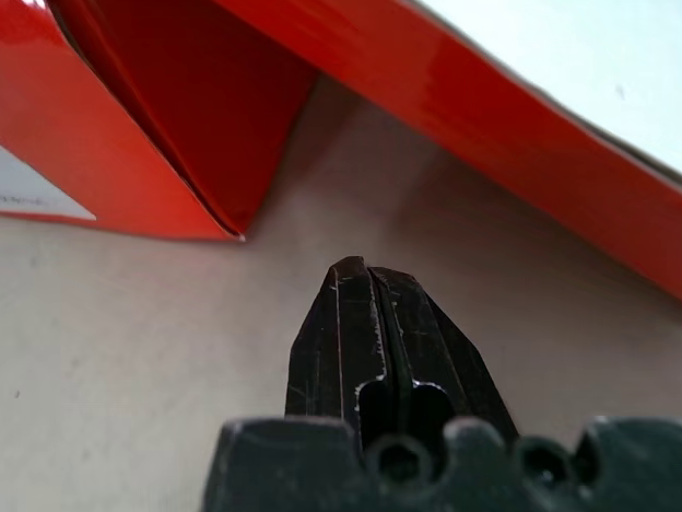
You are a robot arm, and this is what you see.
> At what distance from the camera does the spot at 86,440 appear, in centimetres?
Around 9.7 centimetres
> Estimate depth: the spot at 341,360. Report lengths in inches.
Around 2.5 inches
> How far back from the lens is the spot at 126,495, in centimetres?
Around 9.0 centimetres
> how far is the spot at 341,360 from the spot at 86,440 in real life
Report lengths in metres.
Around 0.072 metres
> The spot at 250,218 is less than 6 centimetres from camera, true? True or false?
False
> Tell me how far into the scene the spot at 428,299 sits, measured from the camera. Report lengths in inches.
Around 3.2 inches
